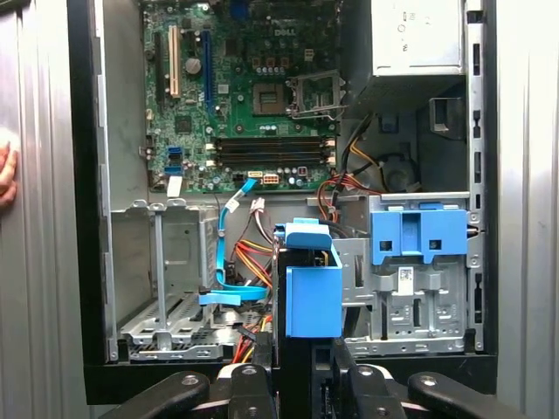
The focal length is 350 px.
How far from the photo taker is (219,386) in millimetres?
109

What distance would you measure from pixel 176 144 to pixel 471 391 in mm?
414

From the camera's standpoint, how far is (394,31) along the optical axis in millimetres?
299

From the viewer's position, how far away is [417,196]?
0.294m

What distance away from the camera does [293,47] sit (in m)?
0.434

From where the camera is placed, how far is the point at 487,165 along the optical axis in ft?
0.955

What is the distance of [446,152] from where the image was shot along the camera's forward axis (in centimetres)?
35.0

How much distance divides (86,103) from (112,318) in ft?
0.601

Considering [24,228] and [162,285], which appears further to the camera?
[24,228]

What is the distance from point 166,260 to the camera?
0.458 m

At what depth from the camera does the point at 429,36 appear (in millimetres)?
298

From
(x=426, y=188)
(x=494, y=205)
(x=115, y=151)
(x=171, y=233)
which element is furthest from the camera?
(x=171, y=233)

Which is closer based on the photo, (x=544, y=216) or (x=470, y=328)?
(x=470, y=328)

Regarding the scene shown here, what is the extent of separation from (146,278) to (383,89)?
0.351 metres

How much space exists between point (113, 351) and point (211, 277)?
0.107 metres

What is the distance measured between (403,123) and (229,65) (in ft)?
0.778

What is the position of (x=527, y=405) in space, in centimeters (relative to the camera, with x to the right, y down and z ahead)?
(34.4, 26.6, 47.5)

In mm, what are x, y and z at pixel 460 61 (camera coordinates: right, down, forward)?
(158, -133, 298)

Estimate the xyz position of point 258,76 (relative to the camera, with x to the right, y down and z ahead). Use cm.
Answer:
(-2.7, -17.6, 43.8)

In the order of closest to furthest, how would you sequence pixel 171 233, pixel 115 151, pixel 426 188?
pixel 115 151
pixel 426 188
pixel 171 233

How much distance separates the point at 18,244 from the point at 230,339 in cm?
35.3

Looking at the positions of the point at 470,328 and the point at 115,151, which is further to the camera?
the point at 115,151

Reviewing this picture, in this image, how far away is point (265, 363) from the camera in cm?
12.2
